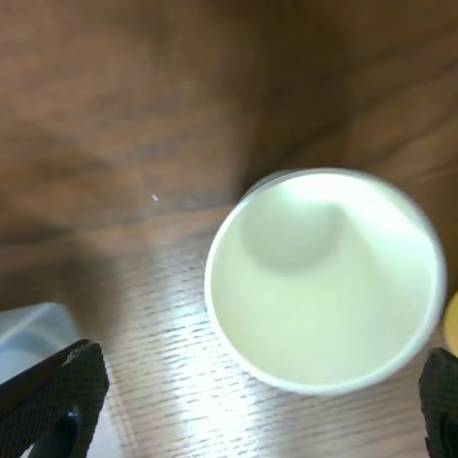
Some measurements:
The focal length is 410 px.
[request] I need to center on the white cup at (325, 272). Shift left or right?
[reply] right
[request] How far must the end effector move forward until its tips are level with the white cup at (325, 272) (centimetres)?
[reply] approximately 11.4 centimeters
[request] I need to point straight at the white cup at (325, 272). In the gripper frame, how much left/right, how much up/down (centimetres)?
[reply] 3.5 centimeters to the right, 4.0 centimeters down
